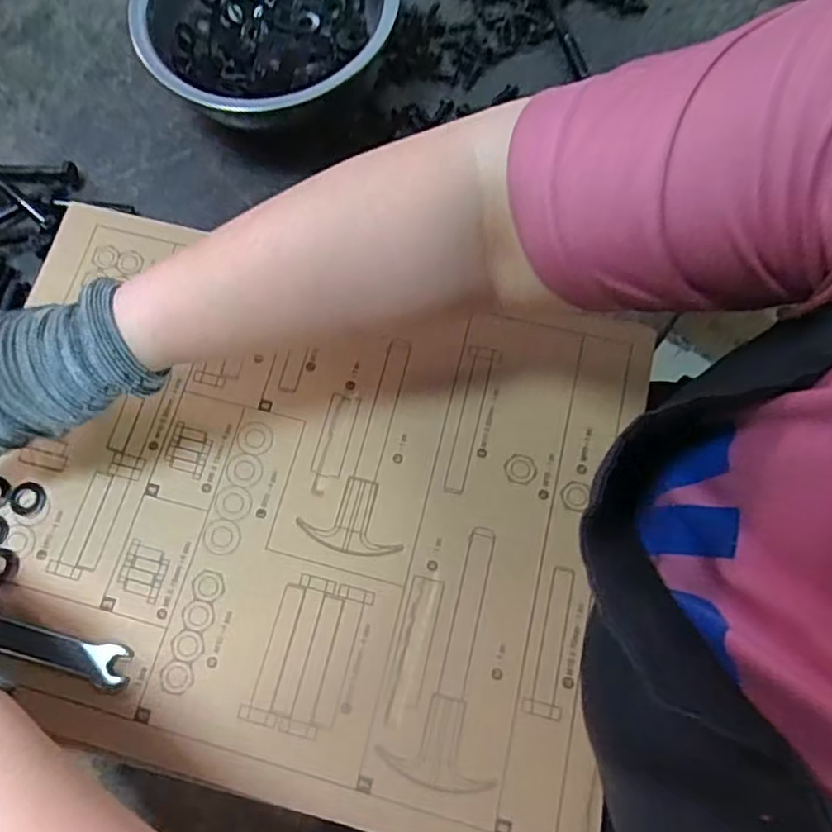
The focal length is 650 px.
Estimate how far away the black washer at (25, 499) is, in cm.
36.3
